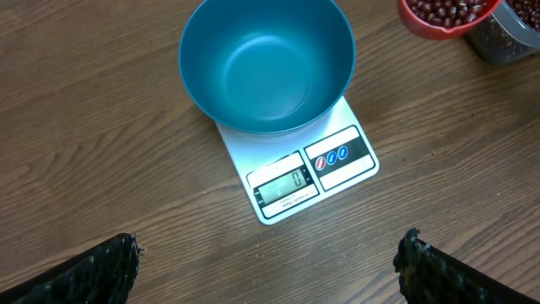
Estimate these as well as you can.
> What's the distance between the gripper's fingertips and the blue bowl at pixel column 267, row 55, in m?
0.274 metres
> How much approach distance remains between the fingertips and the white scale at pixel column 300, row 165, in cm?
20.4 centimetres
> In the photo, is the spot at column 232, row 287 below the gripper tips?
yes
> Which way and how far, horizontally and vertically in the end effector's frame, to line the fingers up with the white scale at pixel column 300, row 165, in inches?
right: 1.3 inches and down: 3.1 inches
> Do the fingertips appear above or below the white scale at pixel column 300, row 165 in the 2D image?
below
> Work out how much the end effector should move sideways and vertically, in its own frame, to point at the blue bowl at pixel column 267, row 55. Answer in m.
left: 0.005 metres and up: 0.033 metres
